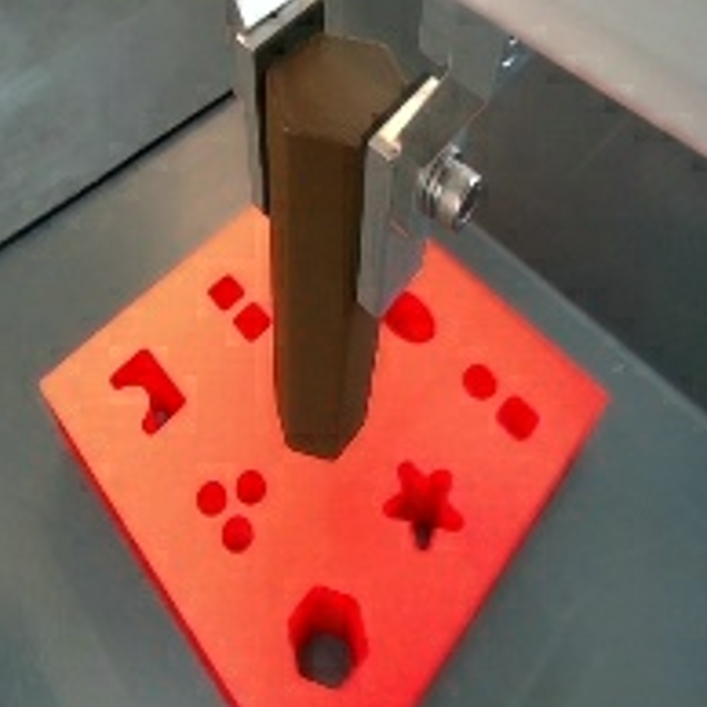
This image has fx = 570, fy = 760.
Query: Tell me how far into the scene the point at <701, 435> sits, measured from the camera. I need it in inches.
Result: Approximately 15.2 in
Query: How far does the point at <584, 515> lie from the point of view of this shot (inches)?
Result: Approximately 13.9 in
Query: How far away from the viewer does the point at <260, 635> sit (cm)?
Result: Approximately 25.4 cm
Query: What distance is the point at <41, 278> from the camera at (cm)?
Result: Approximately 40.2 cm
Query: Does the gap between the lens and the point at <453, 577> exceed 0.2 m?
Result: Yes
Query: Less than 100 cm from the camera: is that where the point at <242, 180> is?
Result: Yes
